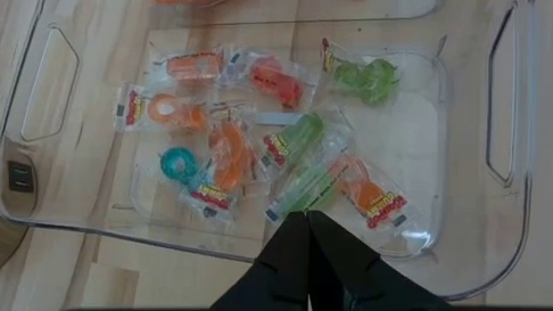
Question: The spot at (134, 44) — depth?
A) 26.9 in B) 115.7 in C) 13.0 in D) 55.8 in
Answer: C)

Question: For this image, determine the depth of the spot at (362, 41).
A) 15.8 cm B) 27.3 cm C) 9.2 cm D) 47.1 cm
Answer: B)

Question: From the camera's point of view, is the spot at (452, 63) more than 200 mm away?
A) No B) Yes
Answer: B)

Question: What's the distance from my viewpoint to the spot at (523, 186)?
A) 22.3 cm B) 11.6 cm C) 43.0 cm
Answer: A)

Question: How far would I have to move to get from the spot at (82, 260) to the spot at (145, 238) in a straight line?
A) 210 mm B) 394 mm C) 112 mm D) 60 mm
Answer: D)

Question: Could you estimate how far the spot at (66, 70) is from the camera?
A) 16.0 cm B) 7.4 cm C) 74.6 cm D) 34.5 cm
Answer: D)

